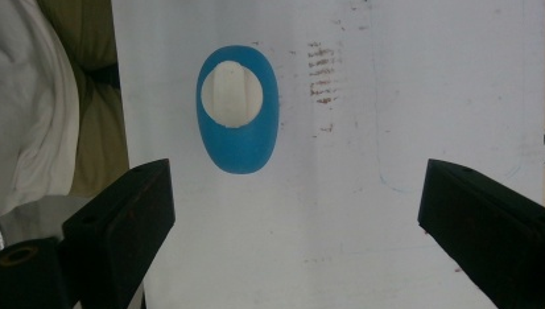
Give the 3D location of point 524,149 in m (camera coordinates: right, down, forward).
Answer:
(0.308, -0.006, 0.353)

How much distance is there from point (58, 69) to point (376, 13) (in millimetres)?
446

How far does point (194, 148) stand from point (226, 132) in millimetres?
185

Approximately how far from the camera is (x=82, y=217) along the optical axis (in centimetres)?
6.2

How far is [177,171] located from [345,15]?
27.1 centimetres

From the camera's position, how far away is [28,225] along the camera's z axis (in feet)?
3.713

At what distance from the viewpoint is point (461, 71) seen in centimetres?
34.2

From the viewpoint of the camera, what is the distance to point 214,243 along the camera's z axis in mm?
356

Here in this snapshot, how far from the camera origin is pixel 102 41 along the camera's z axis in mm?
462

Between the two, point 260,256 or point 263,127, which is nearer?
point 263,127

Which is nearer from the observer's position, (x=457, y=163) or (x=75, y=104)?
(x=457, y=163)

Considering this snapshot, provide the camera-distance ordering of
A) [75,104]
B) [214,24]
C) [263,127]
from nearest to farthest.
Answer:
1. [263,127]
2. [214,24]
3. [75,104]

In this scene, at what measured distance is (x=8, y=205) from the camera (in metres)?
0.402

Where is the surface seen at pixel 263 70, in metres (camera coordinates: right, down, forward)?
(-0.006, -0.050, 0.172)

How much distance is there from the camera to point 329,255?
35.9 cm

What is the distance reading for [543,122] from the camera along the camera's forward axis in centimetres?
35.0

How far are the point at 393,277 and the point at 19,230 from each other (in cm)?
141.0

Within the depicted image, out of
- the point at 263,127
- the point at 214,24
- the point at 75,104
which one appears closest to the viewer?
the point at 263,127

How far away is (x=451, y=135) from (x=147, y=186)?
37.2cm

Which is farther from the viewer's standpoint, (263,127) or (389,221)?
(389,221)

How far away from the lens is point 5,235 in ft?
3.692

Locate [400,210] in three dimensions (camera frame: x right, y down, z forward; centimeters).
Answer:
(15.8, 6.9, 35.6)

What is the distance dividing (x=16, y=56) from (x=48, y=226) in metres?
1.052
